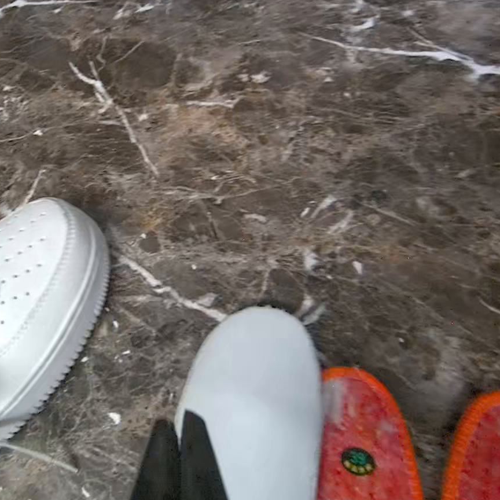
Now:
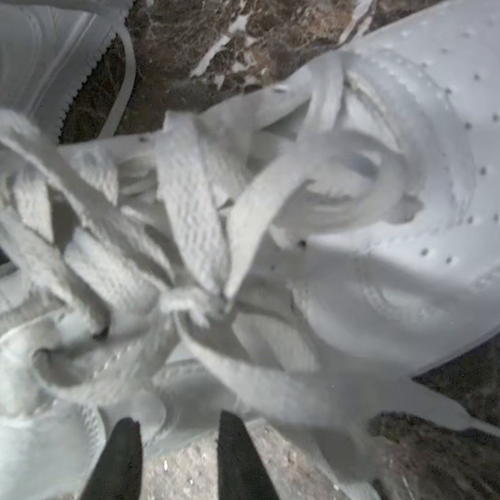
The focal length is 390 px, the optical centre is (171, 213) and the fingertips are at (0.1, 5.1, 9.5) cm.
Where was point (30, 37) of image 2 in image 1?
out of view
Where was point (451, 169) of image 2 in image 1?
out of view
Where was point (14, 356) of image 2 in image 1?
out of view
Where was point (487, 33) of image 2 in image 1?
[5, 229]
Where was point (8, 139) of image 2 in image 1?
out of view
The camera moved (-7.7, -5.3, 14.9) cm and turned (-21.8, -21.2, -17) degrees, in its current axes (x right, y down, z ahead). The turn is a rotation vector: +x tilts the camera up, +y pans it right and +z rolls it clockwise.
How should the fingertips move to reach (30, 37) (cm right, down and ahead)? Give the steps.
Same point in image 1: out of view, so can't triangulate
Depth by eye ≈ 18.4 cm
Right of the camera ≈ -6.6 cm
Down from the camera ≈ -7.8 cm
From the fingertips = (right, down, depth) - fingertips = (-6.6, -7.8, 18.4) - (0.1, 5.1, 9.5) = (-6.7, -12.9, 8.9) cm
Between the fingers? no
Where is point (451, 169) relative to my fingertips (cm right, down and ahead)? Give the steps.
Same point in image 1: out of view, so can't triangulate
Depth by eye ≈ 9.6 cm
Right of the camera = (x - centre x) × depth / focal length = (451 - 171) × 9.6 / 390 = 6.9 cm
Down from the camera = (y - centre y) × depth / focal length = (169 - 213) × 9.6 / 390 = -1.1 cm
From the fingertips = (right, down, depth) - fingertips = (6.9, -1.1, 9.6) - (0.1, 5.1, 9.5) = (6.8, -6.2, 0.1) cm
Between the fingers? no
